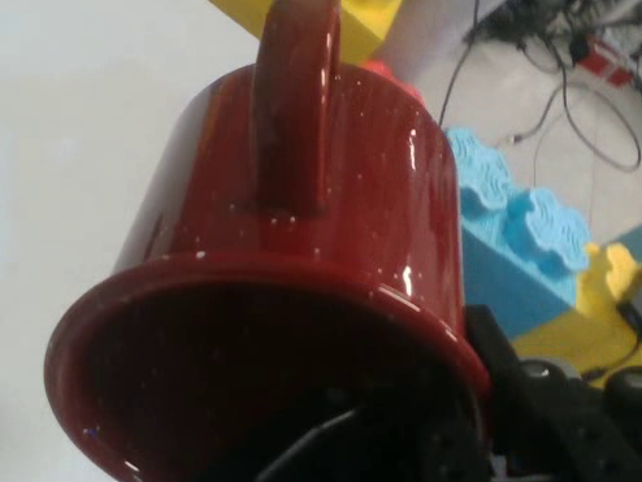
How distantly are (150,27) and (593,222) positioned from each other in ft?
4.967

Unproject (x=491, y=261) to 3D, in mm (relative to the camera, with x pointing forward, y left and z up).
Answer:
(1065, -230, -28)

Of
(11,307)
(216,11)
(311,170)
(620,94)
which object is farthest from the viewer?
(620,94)

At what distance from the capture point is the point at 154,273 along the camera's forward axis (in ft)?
0.434

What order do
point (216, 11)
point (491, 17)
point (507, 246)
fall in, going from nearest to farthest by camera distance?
point (216, 11), point (507, 246), point (491, 17)

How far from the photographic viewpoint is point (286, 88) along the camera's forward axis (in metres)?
0.130

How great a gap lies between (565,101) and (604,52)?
31.3 cm

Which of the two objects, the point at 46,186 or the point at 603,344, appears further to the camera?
the point at 603,344

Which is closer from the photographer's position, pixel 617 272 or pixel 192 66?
pixel 192 66

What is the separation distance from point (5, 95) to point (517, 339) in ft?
2.900

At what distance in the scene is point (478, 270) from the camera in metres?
1.085

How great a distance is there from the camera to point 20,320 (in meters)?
0.392

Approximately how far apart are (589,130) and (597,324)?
1091 millimetres

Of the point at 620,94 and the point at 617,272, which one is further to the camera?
the point at 620,94

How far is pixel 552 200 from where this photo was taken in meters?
1.115

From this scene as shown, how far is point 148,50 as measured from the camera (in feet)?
1.728

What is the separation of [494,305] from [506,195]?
16.7 centimetres

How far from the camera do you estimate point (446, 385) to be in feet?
0.459

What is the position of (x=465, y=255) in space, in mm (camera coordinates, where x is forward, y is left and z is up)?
(1068, -196, -19)

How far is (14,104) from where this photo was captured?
1.471ft

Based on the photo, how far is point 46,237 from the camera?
16.58 inches

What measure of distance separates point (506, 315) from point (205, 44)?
0.710 meters

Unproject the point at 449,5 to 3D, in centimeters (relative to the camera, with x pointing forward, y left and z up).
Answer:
(101.4, -16.5, 30.5)
